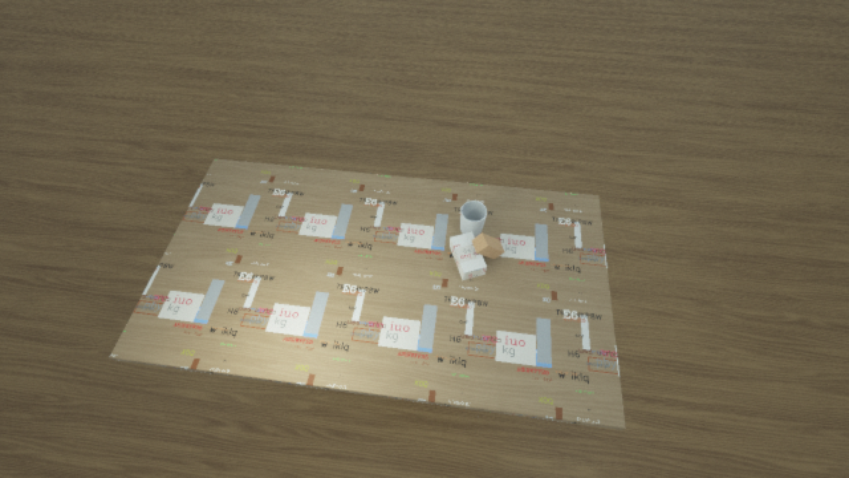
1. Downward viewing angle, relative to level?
~59°
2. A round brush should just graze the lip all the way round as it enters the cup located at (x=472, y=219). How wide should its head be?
~0.06 m
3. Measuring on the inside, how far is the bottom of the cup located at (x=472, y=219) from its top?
~0.08 m
